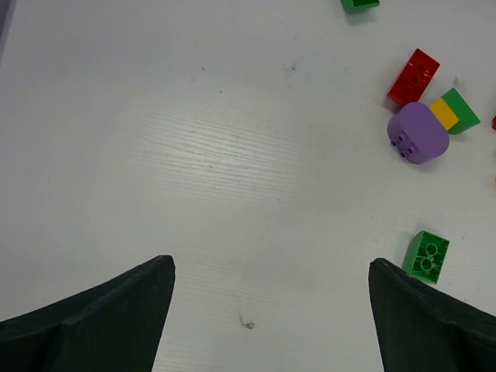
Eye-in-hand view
the green lego left-right offset from the jaws:
Right by 15.3 centimetres.
gripper advance needed to reach the green lego:
12.3 centimetres.
